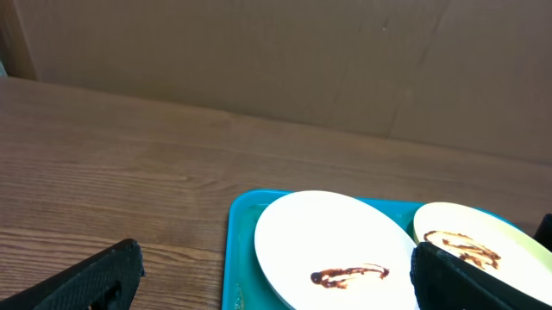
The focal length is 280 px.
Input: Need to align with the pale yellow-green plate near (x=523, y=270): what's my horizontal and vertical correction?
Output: 30.2 cm right / 20.4 cm down
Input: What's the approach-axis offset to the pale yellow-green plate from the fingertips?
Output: 17.3 cm
